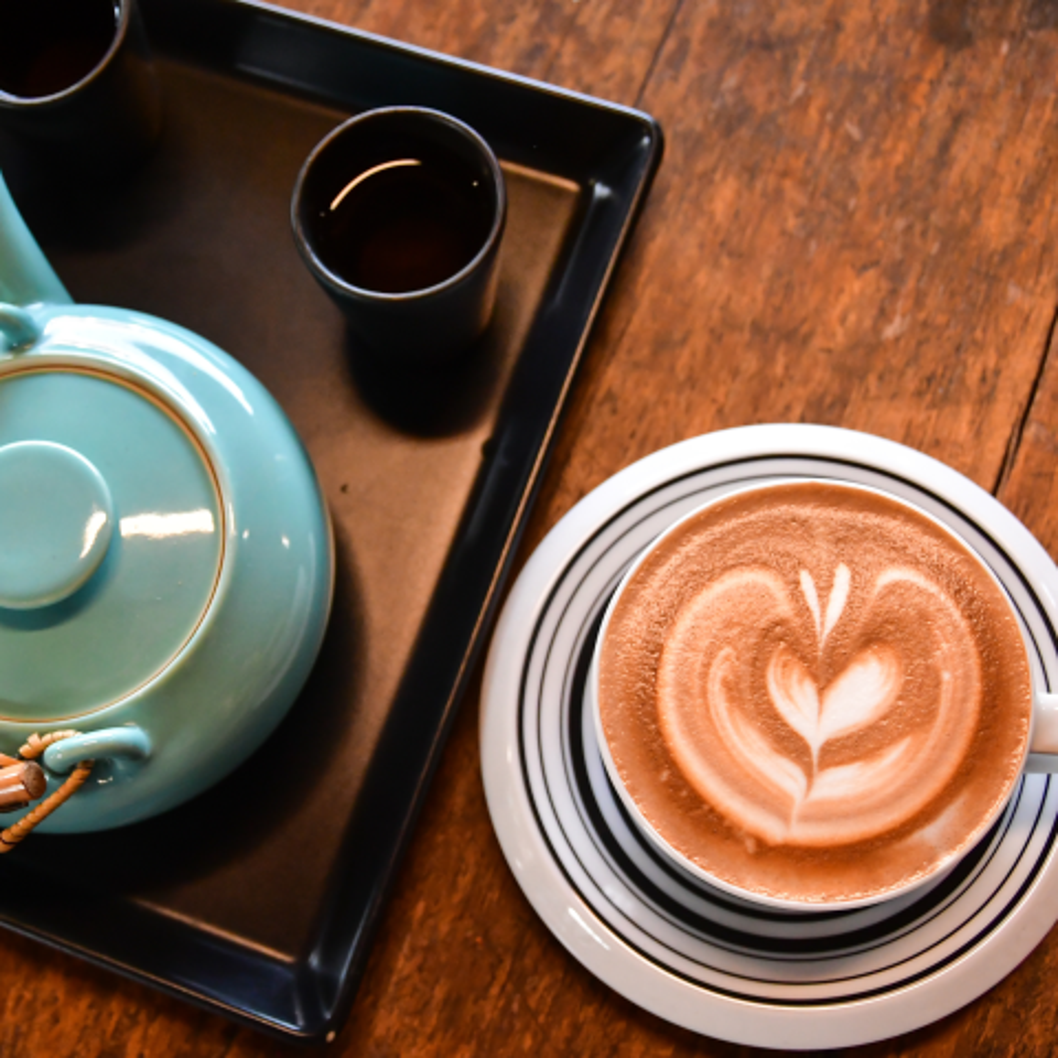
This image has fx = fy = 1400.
the black ceramic tea cup at (404, 230) est. width = 2.1 inches
